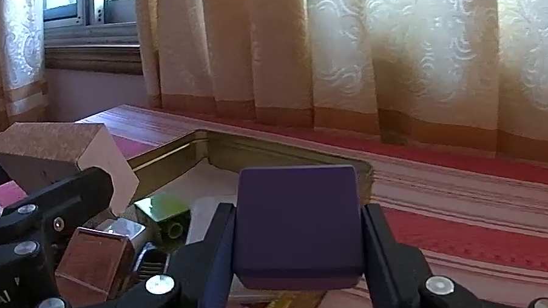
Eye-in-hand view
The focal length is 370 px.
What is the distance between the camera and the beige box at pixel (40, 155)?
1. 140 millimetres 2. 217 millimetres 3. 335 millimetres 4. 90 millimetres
1
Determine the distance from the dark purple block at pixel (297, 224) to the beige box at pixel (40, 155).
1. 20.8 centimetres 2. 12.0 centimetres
2
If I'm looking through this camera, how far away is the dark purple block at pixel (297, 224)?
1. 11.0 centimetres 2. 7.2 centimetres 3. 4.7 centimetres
1
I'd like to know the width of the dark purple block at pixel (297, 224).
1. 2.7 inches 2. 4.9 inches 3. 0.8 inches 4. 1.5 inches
4
